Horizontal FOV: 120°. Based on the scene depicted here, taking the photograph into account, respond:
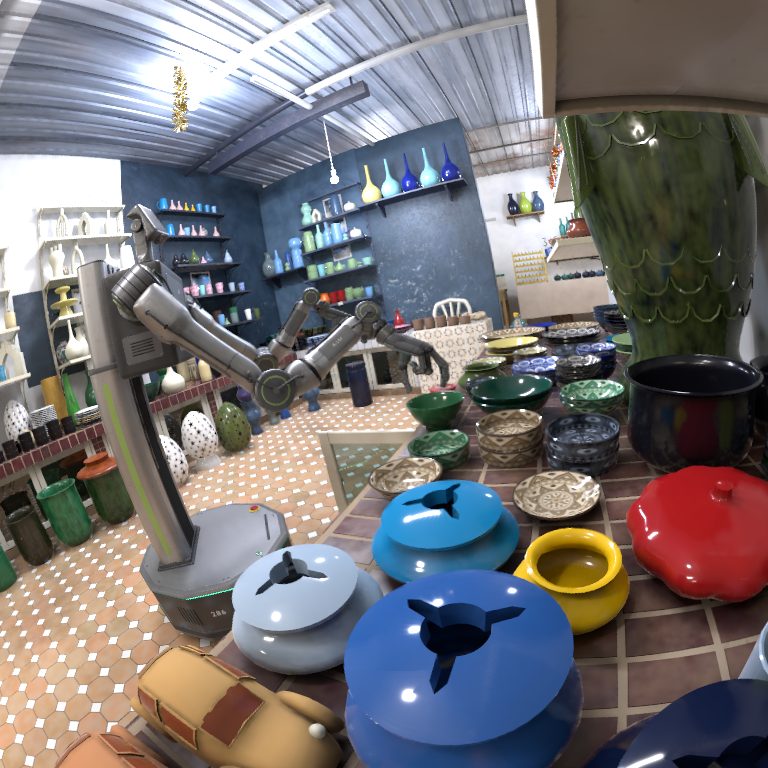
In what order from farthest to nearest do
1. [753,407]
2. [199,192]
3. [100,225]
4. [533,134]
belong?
[533,134], [199,192], [100,225], [753,407]

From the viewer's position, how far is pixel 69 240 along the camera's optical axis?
2.164 m

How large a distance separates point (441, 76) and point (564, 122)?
3248mm

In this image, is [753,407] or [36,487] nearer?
[753,407]

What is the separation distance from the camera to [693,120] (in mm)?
376

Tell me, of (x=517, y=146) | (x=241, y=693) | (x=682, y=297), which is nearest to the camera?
(x=241, y=693)

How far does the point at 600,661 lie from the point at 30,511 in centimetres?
267.2

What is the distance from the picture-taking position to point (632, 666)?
19.7 centimetres

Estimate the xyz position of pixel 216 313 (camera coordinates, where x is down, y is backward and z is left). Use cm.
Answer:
(-76.0, -361.4, 180.7)

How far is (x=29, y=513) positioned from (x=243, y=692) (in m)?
2.441

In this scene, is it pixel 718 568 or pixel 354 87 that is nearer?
pixel 718 568

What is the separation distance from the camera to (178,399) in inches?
103.80

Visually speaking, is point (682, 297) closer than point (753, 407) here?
No

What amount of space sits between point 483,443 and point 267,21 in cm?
295.2

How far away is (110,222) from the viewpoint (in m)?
2.518

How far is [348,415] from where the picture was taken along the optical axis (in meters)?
3.325

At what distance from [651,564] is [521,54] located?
3932 millimetres

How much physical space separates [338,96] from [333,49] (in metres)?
0.478

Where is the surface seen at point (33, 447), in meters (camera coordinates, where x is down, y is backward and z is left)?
(0.416, -1.586, 2.297)

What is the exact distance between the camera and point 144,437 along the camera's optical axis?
94.0 cm

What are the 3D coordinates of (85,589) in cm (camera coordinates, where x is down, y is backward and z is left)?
(98.0, -113.2, 142.3)

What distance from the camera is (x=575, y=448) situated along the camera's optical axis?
511 millimetres

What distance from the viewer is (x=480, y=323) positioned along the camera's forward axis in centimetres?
302.7
